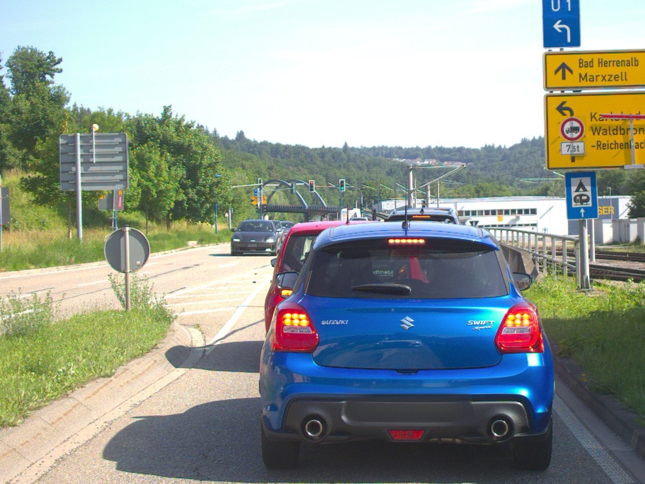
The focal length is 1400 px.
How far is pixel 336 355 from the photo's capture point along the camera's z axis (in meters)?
7.96

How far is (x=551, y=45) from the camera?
21.7 metres

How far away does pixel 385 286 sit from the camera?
898 centimetres

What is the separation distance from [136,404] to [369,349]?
4.05 metres

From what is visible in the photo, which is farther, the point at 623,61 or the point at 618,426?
the point at 623,61

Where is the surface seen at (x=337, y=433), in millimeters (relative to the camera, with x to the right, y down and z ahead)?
(87, 1102, 8106)

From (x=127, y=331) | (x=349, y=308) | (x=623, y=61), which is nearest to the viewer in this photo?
(x=349, y=308)

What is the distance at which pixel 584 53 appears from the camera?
21769 mm

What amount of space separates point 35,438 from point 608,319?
34.0ft

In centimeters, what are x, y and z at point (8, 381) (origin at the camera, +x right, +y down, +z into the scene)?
(-251, 110, 1122)

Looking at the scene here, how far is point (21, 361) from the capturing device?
1278cm

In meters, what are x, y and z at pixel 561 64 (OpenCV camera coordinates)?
(3.71, -2.75, 21.70)

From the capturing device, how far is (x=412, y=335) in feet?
24.9

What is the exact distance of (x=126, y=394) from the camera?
1164 cm

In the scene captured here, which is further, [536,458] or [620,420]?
[620,420]

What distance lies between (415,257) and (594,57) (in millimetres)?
14481

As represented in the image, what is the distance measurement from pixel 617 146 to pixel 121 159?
144 ft

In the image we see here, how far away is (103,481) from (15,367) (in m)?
4.16

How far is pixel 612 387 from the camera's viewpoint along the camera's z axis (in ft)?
36.9

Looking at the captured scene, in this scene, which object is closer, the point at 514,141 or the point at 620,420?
the point at 620,420

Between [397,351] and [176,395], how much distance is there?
4594mm

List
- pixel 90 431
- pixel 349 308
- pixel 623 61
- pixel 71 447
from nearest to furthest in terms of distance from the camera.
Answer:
pixel 349 308 < pixel 71 447 < pixel 90 431 < pixel 623 61

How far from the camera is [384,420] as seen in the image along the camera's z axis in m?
7.86
